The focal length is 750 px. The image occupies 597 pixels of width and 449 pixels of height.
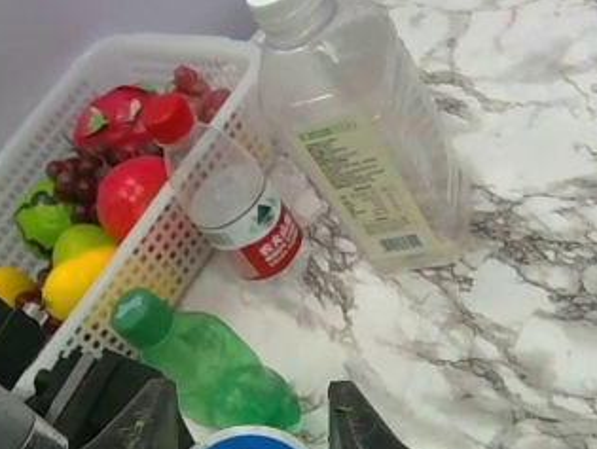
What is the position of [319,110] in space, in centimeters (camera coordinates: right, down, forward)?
(1.1, -6.3, 42.8)

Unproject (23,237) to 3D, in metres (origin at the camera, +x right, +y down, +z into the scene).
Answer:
(-0.254, 0.013, 0.684)

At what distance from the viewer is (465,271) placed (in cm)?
52.0

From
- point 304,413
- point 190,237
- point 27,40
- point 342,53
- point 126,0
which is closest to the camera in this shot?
point 342,53

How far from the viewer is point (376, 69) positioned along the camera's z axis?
42.5 cm

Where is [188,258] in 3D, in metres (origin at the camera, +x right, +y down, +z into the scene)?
(-0.092, 0.029, 0.621)

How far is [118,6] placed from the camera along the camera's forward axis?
30.77 inches

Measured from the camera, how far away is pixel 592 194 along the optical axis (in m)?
0.51

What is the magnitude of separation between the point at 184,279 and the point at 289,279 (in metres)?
0.10

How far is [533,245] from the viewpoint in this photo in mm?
508

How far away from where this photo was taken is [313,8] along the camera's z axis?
407 mm

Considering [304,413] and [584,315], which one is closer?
[584,315]

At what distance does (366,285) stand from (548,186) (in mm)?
146

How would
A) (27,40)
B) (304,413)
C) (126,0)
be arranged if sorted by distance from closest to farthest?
(304,413) → (27,40) → (126,0)

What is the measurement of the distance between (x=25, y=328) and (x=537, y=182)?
460 mm

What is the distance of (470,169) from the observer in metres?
0.58

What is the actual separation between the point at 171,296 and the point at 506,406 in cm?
29.4

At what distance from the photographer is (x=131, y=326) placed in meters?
0.41

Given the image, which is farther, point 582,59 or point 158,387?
point 582,59

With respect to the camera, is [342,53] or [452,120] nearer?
[342,53]

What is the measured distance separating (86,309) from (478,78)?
367 mm

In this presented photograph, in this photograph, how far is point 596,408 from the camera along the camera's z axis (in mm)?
419

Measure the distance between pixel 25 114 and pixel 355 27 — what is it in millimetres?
453
